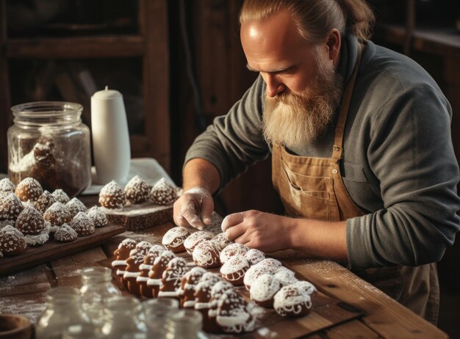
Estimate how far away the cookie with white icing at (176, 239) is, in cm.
216.2
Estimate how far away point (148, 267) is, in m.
1.835
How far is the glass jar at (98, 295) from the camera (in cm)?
152.4
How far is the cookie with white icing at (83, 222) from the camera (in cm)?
219.8
